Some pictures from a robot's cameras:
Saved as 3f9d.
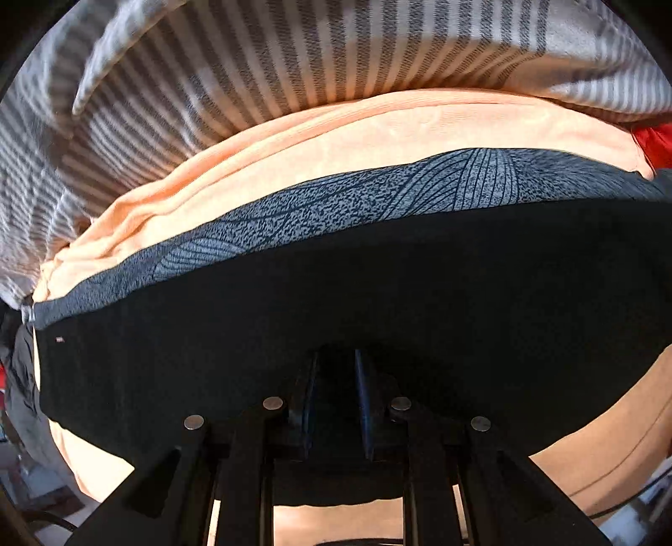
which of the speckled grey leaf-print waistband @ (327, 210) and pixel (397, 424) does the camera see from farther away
The speckled grey leaf-print waistband @ (327, 210).

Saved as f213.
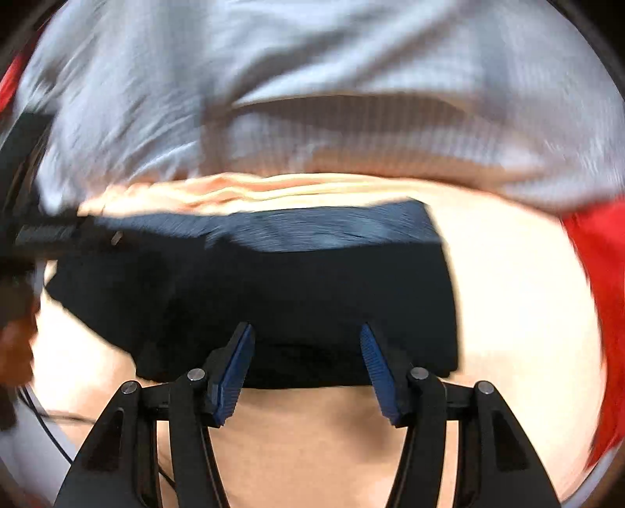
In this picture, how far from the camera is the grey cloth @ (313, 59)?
About 15.1 centimeters.

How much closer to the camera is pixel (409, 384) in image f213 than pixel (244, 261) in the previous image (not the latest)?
6.5 centimeters.

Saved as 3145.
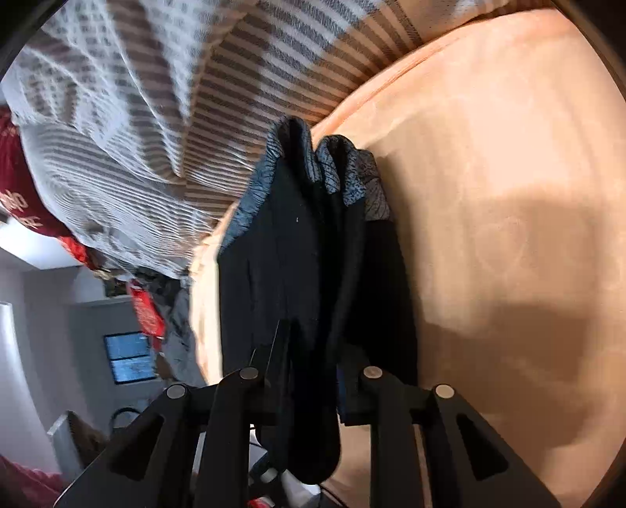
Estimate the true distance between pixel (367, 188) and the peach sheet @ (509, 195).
About 8.0 centimeters.

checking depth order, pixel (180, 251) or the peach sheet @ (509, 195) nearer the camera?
The peach sheet @ (509, 195).

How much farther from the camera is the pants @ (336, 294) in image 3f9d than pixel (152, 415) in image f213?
6.5 centimeters.

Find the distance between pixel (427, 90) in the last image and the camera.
About 11.4 centimeters.

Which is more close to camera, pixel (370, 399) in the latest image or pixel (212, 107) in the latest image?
Pixel (370, 399) in the latest image.

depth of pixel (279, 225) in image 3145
About 13.1 centimeters.

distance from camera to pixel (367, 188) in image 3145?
About 12.6 centimeters.

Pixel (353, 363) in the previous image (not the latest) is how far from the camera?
About 14.7 centimeters.

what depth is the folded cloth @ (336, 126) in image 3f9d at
About 12.4 centimeters.

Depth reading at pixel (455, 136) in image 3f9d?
About 11.5 centimeters.

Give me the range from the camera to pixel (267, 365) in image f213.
About 15.3 centimeters.

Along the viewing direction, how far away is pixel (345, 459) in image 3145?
About 18.4 centimeters.

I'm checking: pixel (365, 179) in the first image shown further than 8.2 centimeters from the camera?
Yes.

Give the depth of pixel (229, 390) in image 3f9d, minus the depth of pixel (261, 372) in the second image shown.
-2.3 centimeters.

